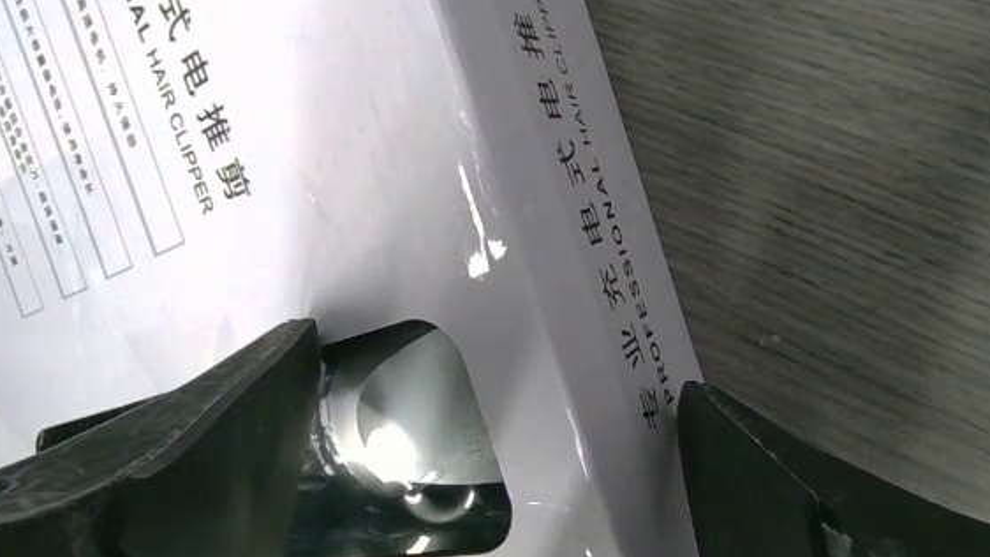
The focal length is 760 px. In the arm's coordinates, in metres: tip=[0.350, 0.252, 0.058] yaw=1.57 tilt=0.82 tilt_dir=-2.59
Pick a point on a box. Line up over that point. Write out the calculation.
Box: pixel (226, 111)
Where the gripper would land: (497, 395)
Error right in the picture ≈ -0.061 m
Error up in the picture ≈ 0.055 m
Picture right, in the arm's axes = (cos(yaw), sin(yaw)) = (cos(1.57), sin(1.57)) = (0.001, 1.000)
Picture up, in the arm's axes = (-sin(yaw), cos(yaw)) = (-1.000, 0.001)
Move = error right * picture right + error up * picture up = -0.061 * (0.001, 1.000) + 0.055 * (-1.000, 0.001) = (-0.055, -0.061) m
Target = tip + move = (0.350, 0.252) + (-0.055, -0.061) = (0.295, 0.191) m
Length of the move = sqrt((-0.055)^2 + (-0.061)^2) = 0.082 m
Already lined up (within 0.02 m)? 0.082 >= 0.02, so no
